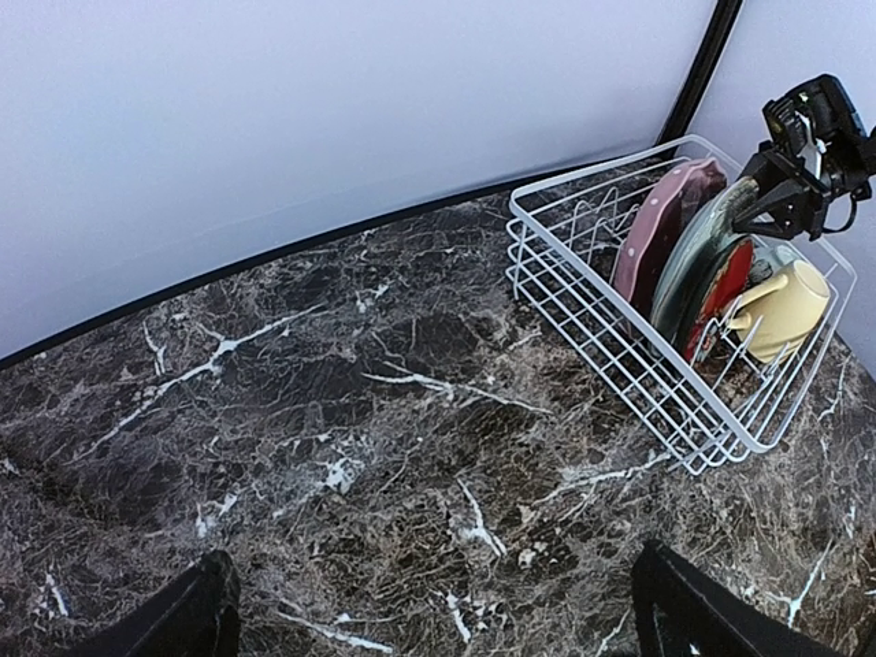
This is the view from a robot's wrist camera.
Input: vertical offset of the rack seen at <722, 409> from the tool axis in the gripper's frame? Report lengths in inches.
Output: down by 3.2
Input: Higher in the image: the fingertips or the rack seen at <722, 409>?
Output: The rack seen at <722, 409>.
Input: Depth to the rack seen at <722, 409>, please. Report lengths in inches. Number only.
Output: 11.3
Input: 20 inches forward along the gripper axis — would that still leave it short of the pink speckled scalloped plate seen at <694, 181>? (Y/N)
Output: N.
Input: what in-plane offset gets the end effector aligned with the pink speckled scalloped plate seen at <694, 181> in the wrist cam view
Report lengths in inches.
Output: right by 9.2 and up by 2.5
